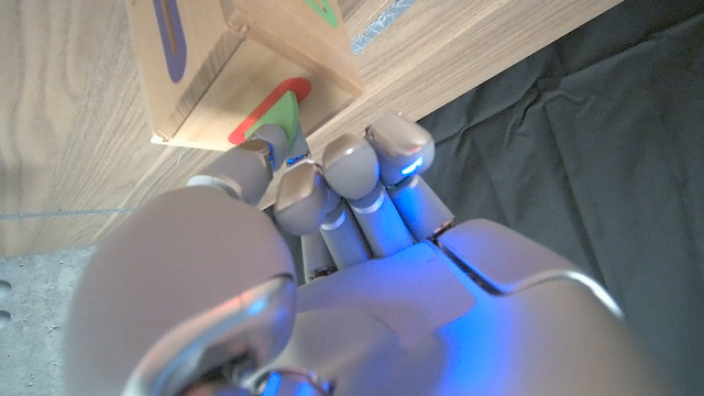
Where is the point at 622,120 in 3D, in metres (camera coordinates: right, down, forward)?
(0.397, -0.111, 0.353)

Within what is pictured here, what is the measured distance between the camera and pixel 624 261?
1.205 feet

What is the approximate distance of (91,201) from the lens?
0.340m

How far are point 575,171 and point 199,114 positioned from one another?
506 mm

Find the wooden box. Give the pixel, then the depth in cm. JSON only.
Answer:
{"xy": [220, 55], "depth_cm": 9.7}

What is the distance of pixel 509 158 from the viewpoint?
427mm

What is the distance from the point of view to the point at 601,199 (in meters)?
0.372

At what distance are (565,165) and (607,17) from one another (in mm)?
194

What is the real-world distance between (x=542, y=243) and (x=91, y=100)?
59.7 centimetres

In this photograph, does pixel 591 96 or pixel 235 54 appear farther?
pixel 591 96

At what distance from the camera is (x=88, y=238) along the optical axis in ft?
1.536

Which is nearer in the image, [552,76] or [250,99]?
[250,99]

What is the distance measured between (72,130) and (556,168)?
1.999ft

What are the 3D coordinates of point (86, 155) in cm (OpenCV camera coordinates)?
(-27.0, -4.6, 25.4)

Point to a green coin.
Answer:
(278, 119)

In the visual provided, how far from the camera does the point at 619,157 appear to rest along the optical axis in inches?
14.09

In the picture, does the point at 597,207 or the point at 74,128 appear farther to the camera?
the point at 597,207

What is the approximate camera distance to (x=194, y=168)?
0.348 meters

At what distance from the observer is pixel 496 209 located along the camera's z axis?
445 mm
